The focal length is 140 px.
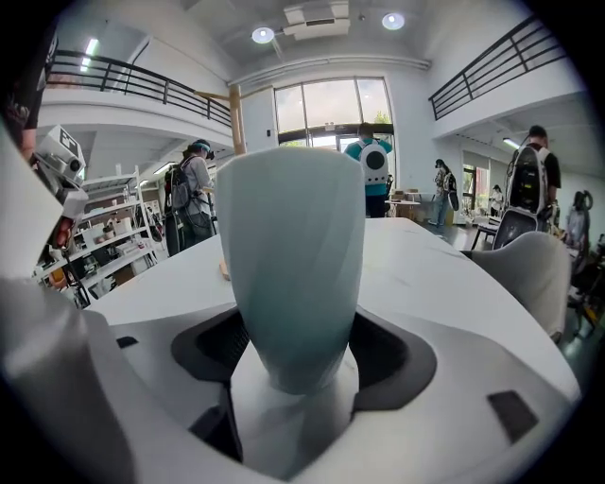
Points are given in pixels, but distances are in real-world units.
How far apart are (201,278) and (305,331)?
24.6 cm

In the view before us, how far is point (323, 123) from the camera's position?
3.469 m

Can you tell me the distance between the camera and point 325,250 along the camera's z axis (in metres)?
0.058

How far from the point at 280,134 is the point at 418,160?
13.324ft

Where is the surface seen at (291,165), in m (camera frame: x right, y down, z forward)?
(-0.003, -0.027, 0.050)

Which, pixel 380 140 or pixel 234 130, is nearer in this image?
pixel 234 130

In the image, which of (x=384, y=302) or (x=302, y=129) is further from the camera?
(x=302, y=129)

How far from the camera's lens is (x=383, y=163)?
1.201m

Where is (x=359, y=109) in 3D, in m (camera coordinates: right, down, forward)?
(1.714, -3.696, 3.106)

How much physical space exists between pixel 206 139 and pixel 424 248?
4.144 meters

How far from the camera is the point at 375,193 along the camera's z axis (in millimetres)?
1518

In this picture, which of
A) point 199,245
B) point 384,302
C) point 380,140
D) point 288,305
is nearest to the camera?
point 288,305

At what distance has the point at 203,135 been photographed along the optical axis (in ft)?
8.254

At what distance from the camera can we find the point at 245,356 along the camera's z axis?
0.319ft

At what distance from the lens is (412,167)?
3.085 metres

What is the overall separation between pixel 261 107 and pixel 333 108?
7.070ft

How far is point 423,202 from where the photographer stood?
118.33 inches
